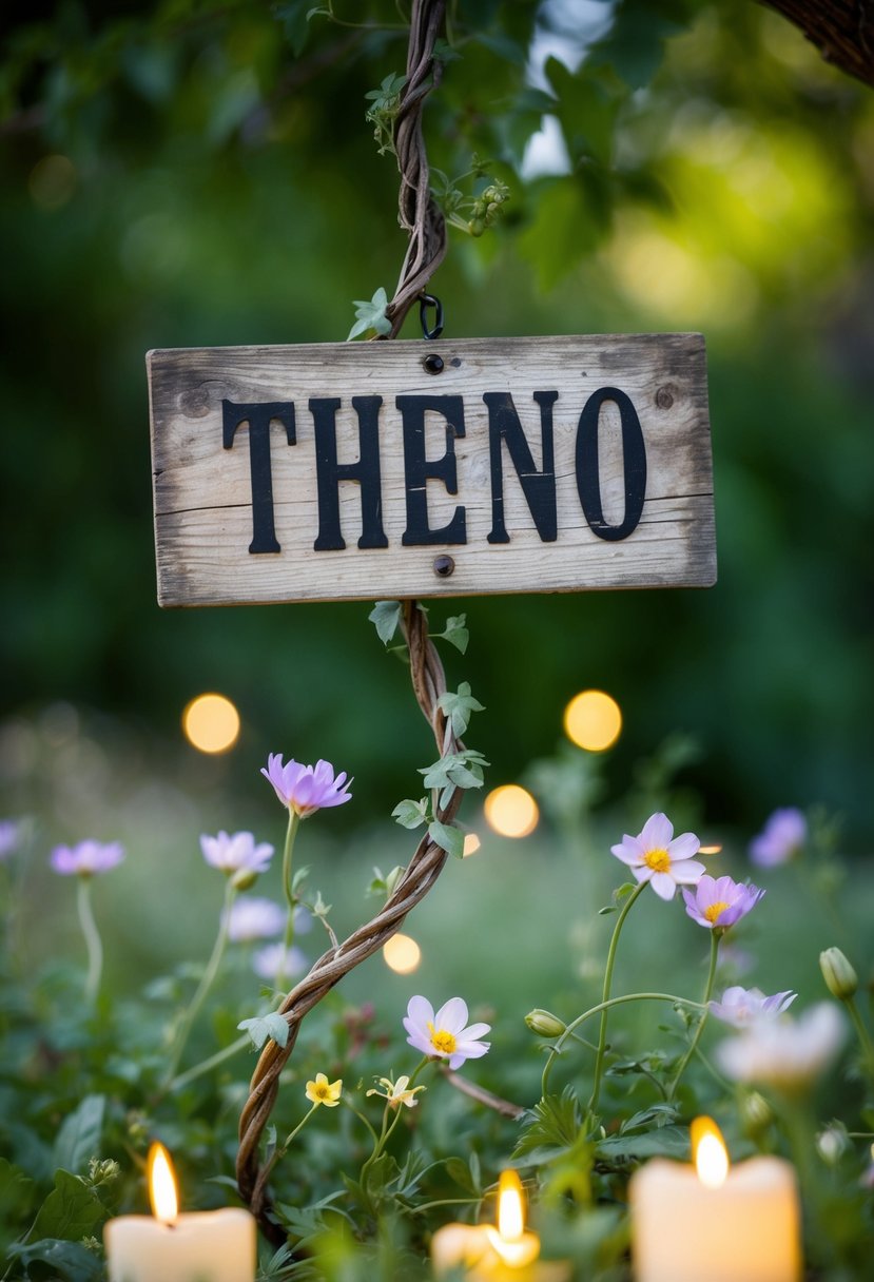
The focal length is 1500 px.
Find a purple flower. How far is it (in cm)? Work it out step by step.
Location: (660, 856)
Edges: (624, 836), (699, 877)
Size in pixels = sqrt((699 - 624)^2 + (877 - 836)^2) = 85 px
True size ≈ 4.8 cm
Depth = focal length * true size / size in pixels = 1500 * 4.8 / 85 = 84.7 cm
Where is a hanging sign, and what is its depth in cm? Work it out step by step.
Location: (432, 468)
Edges: (155, 476), (709, 461)
Size in pixels = sqrt((709 - 155)^2 + (476 - 461)^2) = 554 px
True size ≈ 31.7 cm
Depth = focal length * true size / size in pixels = 1500 * 31.7 / 554 = 85.8 cm
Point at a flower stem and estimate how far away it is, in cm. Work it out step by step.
Location: (606, 992)
Edges: (588, 1110), (640, 882)
Size in pixels = sqrt((640 - 588)^2 + (1110 - 882)^2) = 234 px
True size ≈ 13.1 cm
Depth = focal length * true size / size in pixels = 1500 * 13.1 / 234 = 84.0 cm
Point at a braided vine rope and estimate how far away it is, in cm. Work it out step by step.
Location: (361, 939)
Edges: (248, 1202), (422, 612)
Size in pixels = sqrt((422 - 248)^2 + (1202 - 612)^2) = 615 px
True size ≈ 34.2 cm
Depth = focal length * true size / size in pixels = 1500 * 34.2 / 615 = 83.4 cm
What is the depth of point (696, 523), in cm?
87.8
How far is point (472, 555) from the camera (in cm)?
86.0
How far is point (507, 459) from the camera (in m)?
0.866
